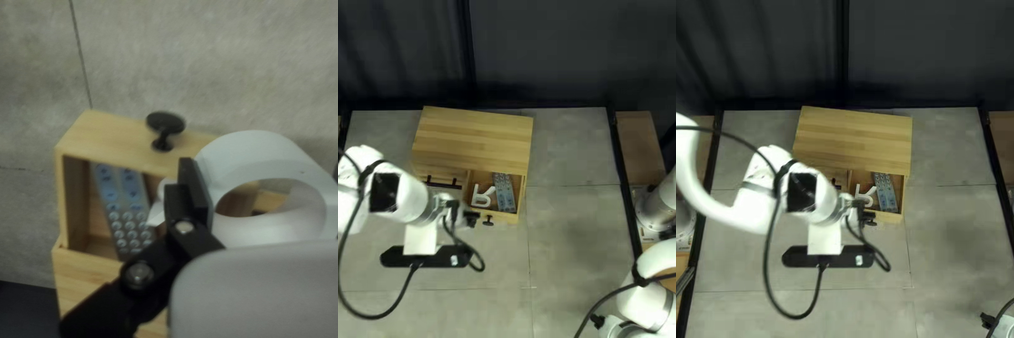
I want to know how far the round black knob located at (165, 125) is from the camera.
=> 10.2 inches or so.
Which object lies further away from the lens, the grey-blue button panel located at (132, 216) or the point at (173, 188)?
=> The more distant is the grey-blue button panel located at (132, 216).
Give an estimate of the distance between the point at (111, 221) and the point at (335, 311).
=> The distance is about 11.6 inches.
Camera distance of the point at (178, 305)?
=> The depth is 2.9 inches.
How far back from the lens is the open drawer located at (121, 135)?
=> Roughly 11.3 inches.
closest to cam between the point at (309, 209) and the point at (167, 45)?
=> I'd say the point at (309, 209).
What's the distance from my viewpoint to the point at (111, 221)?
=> Somewhere near 13.6 inches.
